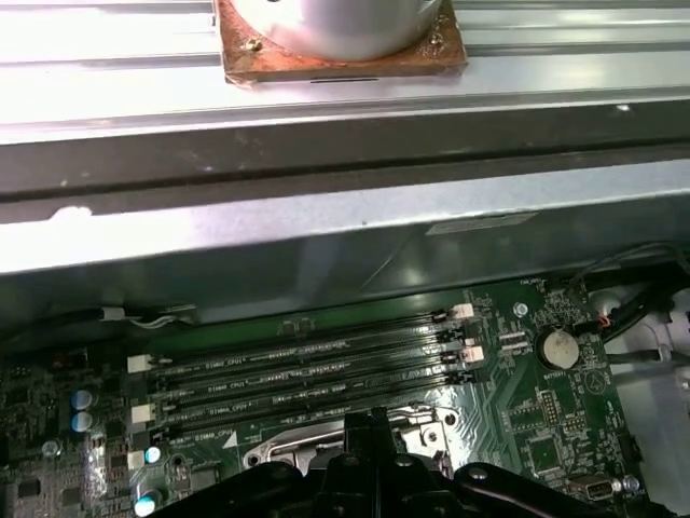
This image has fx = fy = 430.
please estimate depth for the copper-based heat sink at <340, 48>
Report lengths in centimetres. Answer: 25.4 cm.
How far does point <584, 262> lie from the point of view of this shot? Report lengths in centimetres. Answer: 22.5 cm.
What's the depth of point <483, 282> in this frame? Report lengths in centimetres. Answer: 22.4 cm.
